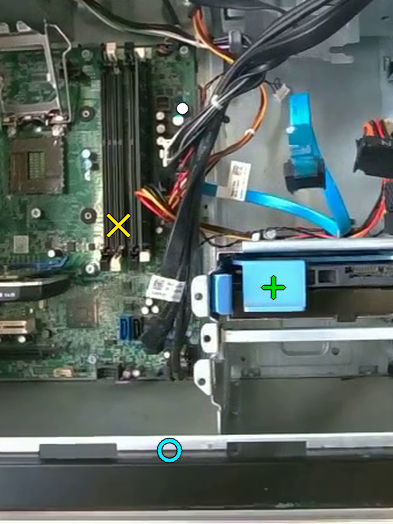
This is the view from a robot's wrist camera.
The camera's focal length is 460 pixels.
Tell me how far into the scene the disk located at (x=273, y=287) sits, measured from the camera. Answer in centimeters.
19.3
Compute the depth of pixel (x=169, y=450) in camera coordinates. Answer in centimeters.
18.9
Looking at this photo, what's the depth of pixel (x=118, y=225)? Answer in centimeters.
33.5
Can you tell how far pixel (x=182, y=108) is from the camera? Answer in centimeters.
32.5
